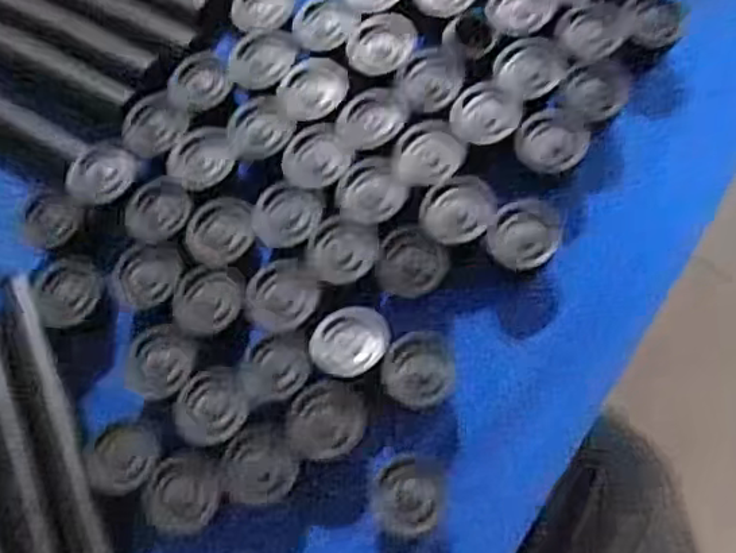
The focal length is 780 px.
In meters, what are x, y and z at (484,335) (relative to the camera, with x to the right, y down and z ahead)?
(0.058, 0.029, 0.391)

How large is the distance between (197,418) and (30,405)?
3.61 inches

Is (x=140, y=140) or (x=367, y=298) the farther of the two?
(x=140, y=140)

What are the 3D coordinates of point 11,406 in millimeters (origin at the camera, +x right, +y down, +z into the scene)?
(-182, 66, 399)

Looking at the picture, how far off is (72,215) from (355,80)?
0.557ft

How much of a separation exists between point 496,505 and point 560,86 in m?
0.221

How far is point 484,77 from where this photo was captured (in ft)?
1.401

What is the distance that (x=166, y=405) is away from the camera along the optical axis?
0.381m

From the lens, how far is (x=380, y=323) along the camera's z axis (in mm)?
382

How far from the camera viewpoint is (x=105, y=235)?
415 millimetres

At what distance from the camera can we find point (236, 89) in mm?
439

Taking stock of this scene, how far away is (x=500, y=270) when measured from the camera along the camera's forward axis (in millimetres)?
395

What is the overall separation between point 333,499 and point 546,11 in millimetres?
287

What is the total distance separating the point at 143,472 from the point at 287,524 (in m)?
0.074

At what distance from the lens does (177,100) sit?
438 millimetres

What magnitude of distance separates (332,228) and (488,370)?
4.22 inches

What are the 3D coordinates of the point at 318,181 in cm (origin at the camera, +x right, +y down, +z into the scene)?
(-2.6, -5.0, 41.3)

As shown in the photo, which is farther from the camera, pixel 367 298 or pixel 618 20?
pixel 618 20

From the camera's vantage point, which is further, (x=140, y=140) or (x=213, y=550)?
(x=140, y=140)

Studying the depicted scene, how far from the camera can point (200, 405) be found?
0.380m

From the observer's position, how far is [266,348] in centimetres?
38.7
